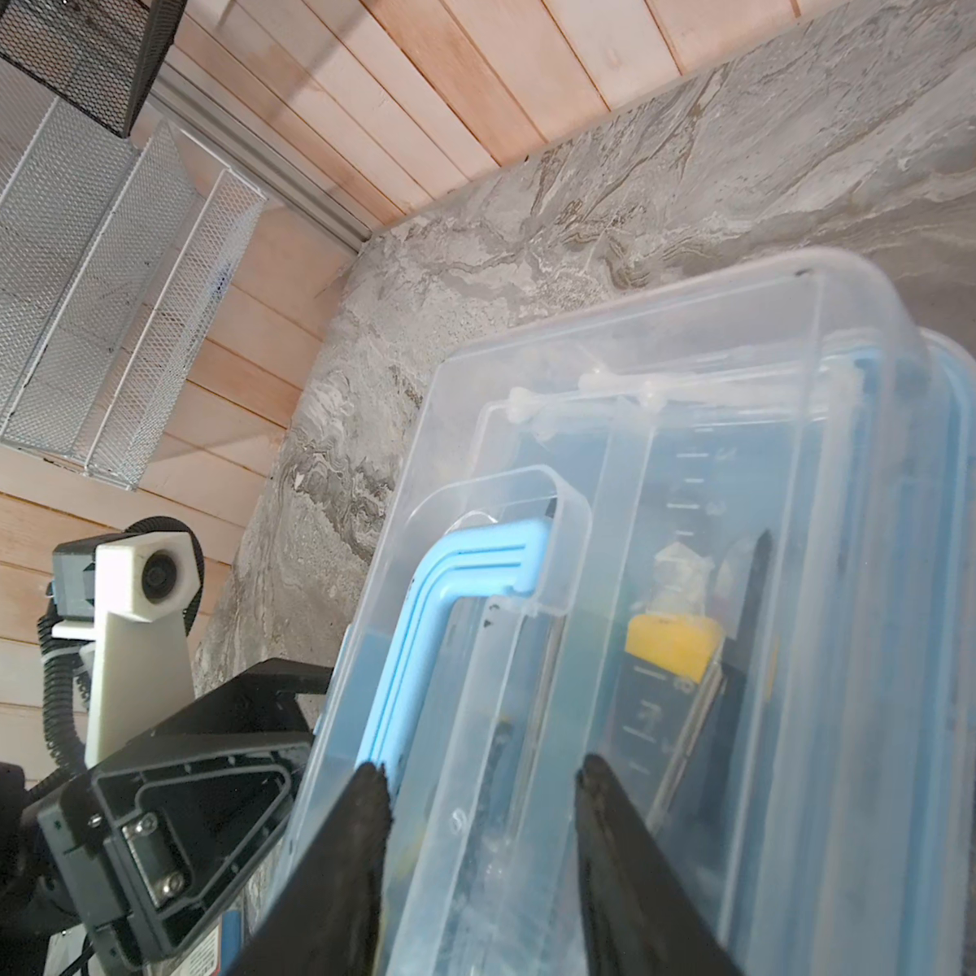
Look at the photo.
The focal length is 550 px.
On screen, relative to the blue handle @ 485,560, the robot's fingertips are lower.
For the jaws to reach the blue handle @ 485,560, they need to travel 0.4 cm to the right, 0.4 cm up and 5.8 cm forward.
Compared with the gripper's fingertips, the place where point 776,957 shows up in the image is lower.
